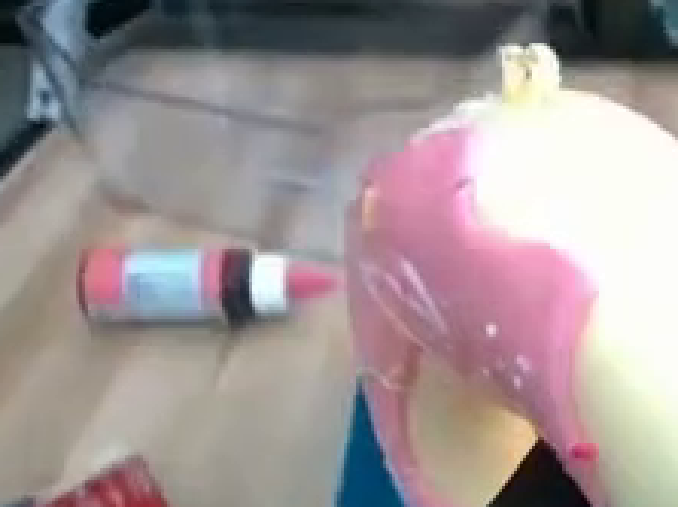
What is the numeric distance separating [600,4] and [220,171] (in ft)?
0.989

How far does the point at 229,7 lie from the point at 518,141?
720 millimetres

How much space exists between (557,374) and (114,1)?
59.6cm

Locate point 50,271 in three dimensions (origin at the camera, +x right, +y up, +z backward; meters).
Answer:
(-0.146, -0.010, -0.554)

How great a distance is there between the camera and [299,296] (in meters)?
0.488

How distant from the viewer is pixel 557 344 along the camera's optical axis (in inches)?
3.12

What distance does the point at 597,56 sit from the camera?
0.689m

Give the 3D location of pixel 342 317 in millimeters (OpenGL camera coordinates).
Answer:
(4, -31, -493)

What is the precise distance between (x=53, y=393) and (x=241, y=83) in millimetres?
309

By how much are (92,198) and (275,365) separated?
197mm

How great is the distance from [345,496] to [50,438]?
0.609 feet

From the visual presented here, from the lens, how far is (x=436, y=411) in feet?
0.361

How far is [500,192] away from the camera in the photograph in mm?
89

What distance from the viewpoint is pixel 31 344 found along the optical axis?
1.660 feet

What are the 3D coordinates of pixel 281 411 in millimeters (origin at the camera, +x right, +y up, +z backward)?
(-23, -70, -445)

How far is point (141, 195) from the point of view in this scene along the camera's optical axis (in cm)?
58.5

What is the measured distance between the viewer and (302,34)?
750 millimetres

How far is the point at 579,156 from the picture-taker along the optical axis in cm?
8.7

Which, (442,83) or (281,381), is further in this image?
(442,83)
